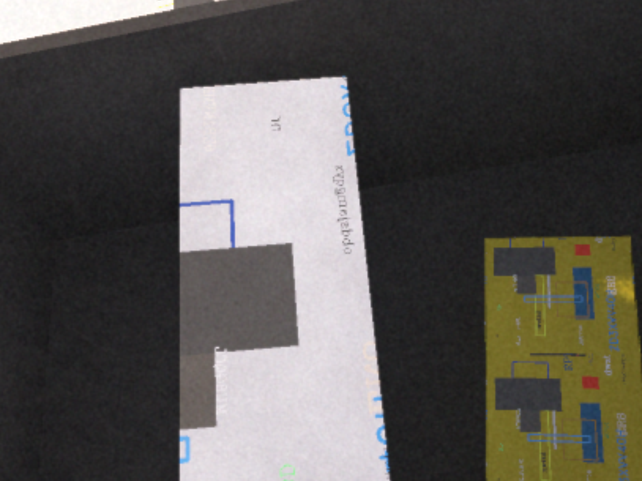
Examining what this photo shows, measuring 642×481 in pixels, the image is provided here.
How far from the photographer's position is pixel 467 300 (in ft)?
1.488

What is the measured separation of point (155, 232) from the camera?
510mm

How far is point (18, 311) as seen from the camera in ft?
1.536

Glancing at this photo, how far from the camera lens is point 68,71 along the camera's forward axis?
37.5 cm

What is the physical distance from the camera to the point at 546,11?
36.0 centimetres

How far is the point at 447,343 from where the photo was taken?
44.7 centimetres

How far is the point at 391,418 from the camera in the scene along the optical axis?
43.8 cm

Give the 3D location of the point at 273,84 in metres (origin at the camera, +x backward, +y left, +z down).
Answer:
(-0.338, 0.018, -0.061)

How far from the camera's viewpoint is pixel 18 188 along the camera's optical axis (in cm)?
46.3

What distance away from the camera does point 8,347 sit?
0.454 m

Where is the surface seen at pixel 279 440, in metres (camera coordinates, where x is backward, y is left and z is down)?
(-0.281, 0.013, 0.063)
